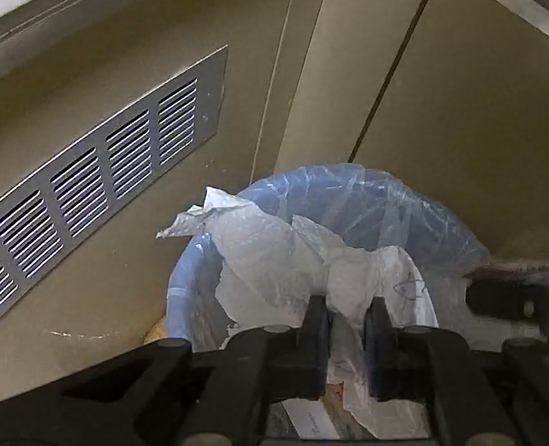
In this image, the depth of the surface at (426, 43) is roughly 301 millimetres.
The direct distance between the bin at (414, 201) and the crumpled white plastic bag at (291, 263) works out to 236 millimetres.
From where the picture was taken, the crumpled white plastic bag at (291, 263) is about 158 millimetres away.
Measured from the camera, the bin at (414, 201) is 368 millimetres away.
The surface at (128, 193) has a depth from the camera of 295 millimetres.
